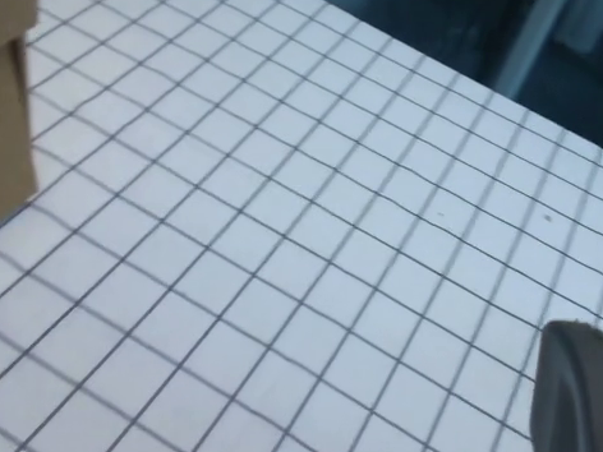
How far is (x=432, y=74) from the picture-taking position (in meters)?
0.73

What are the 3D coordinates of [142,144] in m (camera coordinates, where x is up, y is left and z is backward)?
(0.060, 0.118, -0.576)

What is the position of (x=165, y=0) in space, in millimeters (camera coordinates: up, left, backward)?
(203, 122, -696)

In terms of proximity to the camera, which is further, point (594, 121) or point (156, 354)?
point (594, 121)

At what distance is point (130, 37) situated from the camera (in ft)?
2.13

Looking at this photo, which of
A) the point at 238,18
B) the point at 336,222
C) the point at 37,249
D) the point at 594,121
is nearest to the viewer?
the point at 37,249

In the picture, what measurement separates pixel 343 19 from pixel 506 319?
1.142 feet

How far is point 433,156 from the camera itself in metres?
0.65

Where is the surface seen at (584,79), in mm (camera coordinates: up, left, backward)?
(405, -781, -2145)

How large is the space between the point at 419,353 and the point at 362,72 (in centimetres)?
29.3

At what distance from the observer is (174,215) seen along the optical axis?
21.23 inches

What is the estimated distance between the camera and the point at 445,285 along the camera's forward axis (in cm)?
56.0

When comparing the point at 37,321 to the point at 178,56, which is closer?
the point at 37,321

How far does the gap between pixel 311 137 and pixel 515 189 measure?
6.99 inches

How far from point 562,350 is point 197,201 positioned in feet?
1.51

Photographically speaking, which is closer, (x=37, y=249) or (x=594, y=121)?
(x=37, y=249)

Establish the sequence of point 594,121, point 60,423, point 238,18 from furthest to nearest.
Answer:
point 594,121 > point 238,18 > point 60,423

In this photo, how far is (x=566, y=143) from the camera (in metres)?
0.71

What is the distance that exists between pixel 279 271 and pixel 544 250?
22.2 cm

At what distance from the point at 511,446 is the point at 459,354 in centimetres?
6.7

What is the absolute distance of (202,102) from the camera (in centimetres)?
62.2

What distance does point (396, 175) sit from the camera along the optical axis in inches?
24.52

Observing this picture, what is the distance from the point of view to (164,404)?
0.45 m
